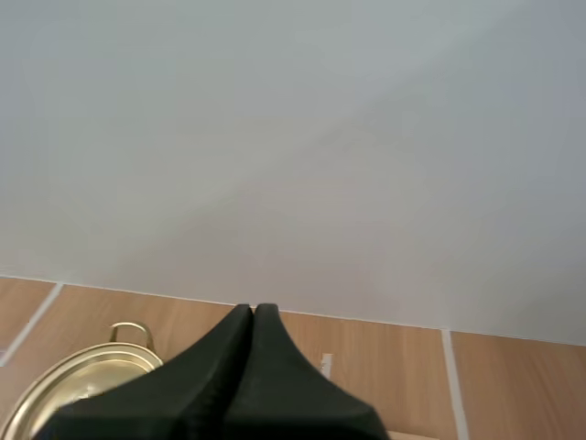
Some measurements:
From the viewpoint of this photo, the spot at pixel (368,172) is 34.6 centimetres away.
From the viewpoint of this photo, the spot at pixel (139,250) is 49.3 centimetres away.
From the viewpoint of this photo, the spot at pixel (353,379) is 46.0 centimetres away.
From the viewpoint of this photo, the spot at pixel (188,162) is 37.2 centimetres away.
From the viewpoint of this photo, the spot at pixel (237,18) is 26.8 centimetres away.
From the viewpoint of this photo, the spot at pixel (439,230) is 38.2 centimetres away.
